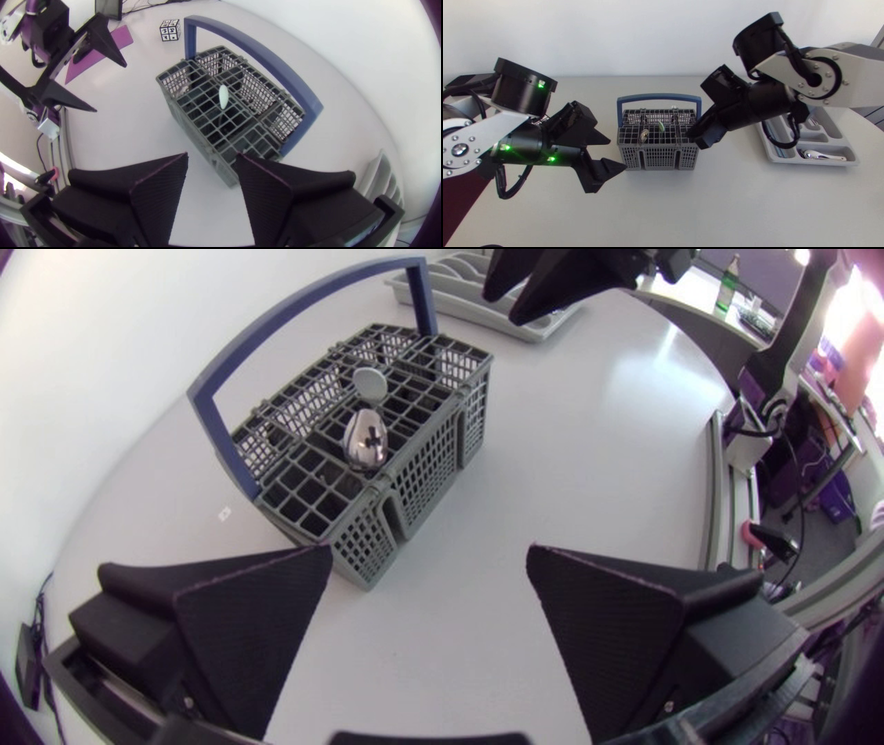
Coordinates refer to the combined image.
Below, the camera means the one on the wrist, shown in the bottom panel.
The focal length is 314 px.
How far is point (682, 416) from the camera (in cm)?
36.9
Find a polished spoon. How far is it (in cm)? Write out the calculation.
Location: (362, 435)
Edges: (364, 409), (364, 469)
Apparent span = 469 − 409 = 60 px
True span ≈ 3.7 cm
Depth = focal length × true span / apparent span = 314 × 3.7 / 60 = 19.4 cm
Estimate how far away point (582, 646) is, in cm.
6.8
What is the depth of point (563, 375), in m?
0.427
